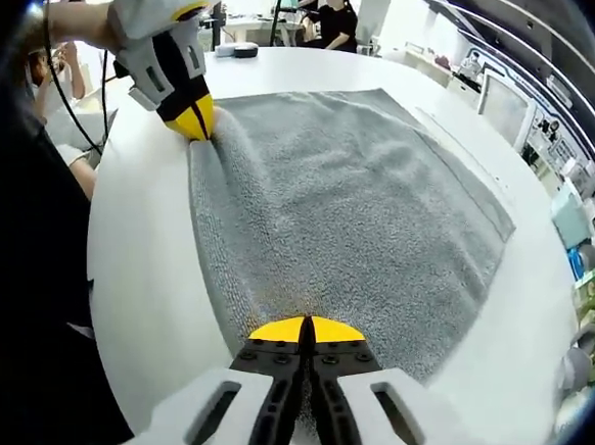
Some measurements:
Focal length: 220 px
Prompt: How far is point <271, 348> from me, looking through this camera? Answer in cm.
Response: 7.7 cm

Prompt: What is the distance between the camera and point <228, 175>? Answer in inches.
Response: 6.8 in

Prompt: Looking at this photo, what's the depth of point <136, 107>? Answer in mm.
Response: 241 mm

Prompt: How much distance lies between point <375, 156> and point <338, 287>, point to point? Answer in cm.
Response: 15.1 cm

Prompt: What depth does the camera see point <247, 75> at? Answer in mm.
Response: 325 mm

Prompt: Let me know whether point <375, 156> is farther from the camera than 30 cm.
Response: no

